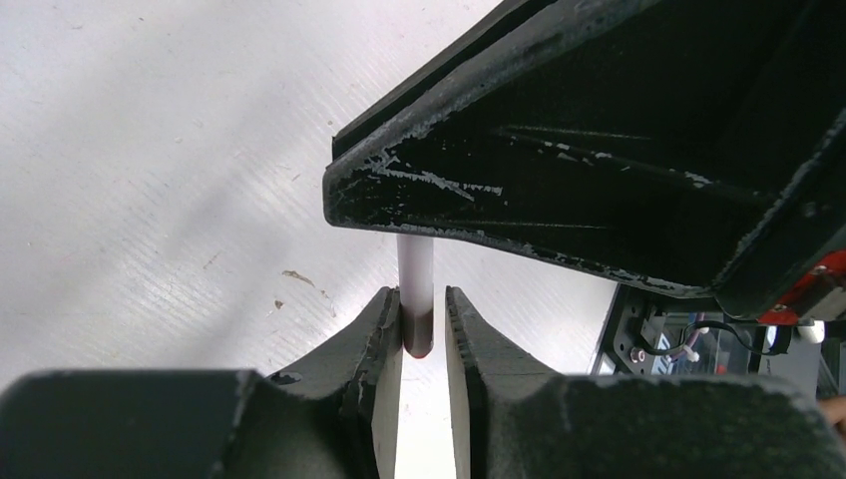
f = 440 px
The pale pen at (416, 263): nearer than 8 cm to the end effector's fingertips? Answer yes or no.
Yes.
